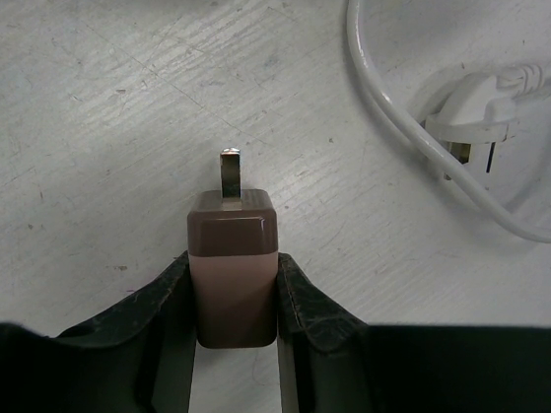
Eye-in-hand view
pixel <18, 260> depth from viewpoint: 130 mm.
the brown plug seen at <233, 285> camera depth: 112 mm.
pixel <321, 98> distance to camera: 158 mm.
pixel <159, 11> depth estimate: 133 mm.
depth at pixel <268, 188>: 156 mm.
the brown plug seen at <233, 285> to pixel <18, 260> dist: 80 mm.
